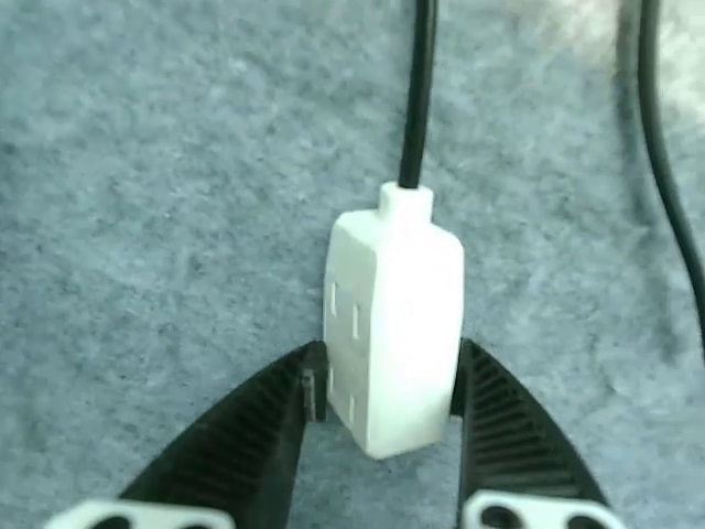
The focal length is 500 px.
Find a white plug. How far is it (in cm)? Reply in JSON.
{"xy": [392, 298], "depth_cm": 9.9}
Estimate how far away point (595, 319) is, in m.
0.128
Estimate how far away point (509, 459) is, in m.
0.087
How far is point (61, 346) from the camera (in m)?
0.130
